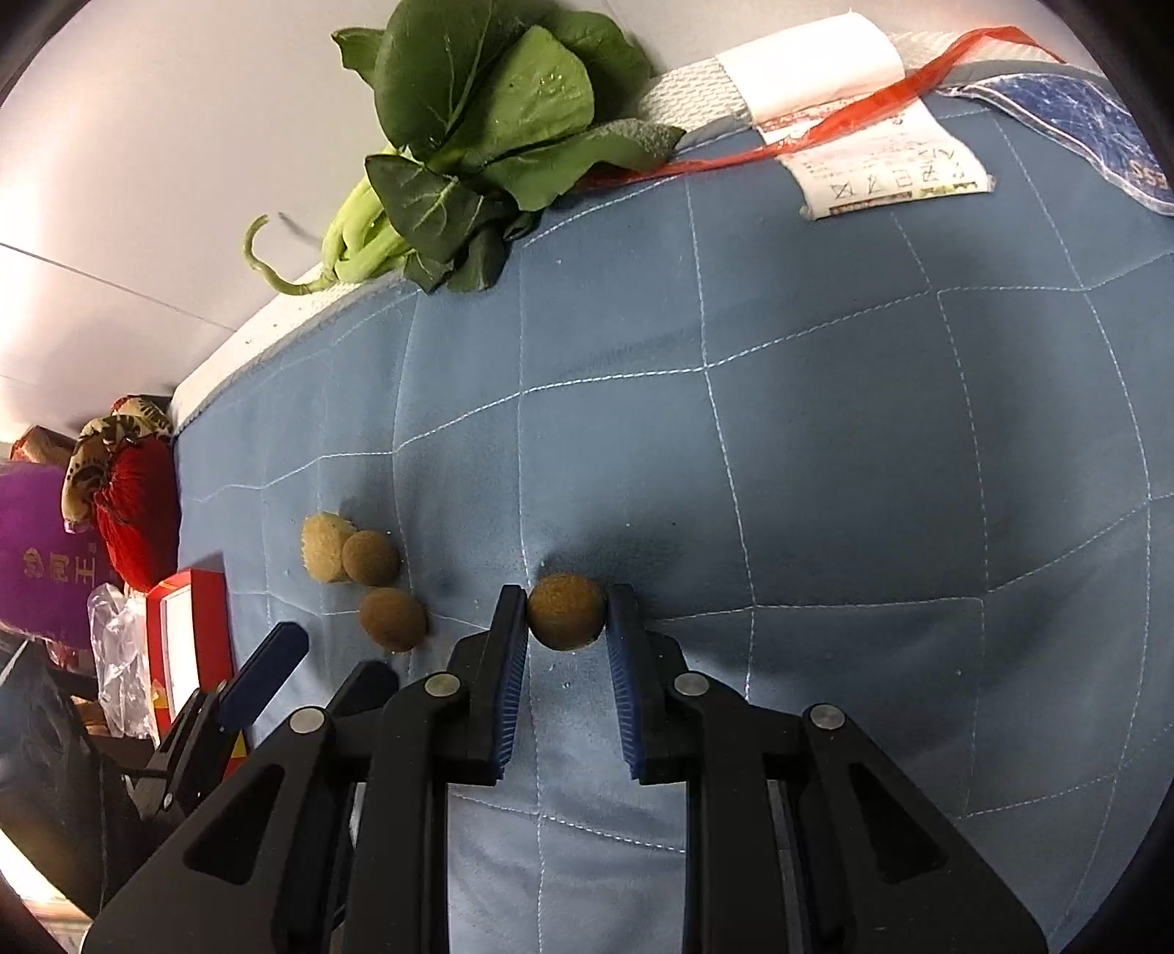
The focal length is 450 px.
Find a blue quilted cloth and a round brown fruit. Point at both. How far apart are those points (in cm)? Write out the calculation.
Blue quilted cloth: at (844, 455), depth ≈ 9.0 cm
Round brown fruit: at (566, 616), depth ≈ 10.9 cm
Difference across the image ≈ 7.6 cm
Depth difference = 10.9 - 9.0 = 1.9 cm
Total distance = sqrt(difference across the image^2 + depth difference^2) = sqrt(7.6^2 + 1.9^2) = 7.8 cm
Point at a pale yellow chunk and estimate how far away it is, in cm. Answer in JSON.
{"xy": [323, 545], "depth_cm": 16.5}
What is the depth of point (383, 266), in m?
0.19
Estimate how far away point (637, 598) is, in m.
0.11
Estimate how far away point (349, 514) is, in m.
0.18
